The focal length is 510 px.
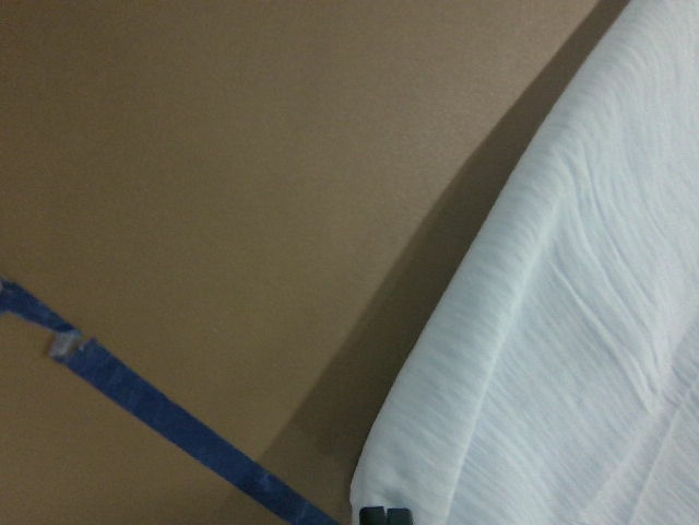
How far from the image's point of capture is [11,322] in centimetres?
13.8

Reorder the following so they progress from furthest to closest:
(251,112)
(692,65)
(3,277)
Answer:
(692,65) → (251,112) → (3,277)

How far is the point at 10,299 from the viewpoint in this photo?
137mm

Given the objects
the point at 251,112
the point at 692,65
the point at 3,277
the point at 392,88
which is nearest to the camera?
the point at 3,277

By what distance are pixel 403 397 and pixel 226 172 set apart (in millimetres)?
95

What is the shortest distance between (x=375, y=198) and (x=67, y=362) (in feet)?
0.364

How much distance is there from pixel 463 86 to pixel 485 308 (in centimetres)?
8.4

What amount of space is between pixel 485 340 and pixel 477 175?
0.065 metres

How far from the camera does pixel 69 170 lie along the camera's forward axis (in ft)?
0.455

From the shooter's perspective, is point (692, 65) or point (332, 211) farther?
point (692, 65)

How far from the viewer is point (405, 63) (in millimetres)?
180

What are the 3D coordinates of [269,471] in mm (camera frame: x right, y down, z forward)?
(-29, 73, 181)

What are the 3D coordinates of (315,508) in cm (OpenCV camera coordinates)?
(-1.3, 9.2, 19.2)

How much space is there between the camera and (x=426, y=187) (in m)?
0.192

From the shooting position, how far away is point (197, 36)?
0.484 feet

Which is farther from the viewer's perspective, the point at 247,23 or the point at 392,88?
the point at 392,88

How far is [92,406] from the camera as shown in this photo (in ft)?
0.497

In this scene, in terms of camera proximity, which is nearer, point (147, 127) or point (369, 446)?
point (147, 127)

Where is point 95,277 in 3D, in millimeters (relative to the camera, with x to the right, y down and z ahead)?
(-73, 3, 146)

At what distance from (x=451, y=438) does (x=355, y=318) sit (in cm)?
5.3

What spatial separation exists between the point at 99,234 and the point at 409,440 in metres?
0.116

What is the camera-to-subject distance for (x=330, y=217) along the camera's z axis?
0.579 feet

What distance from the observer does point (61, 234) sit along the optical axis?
14.1cm
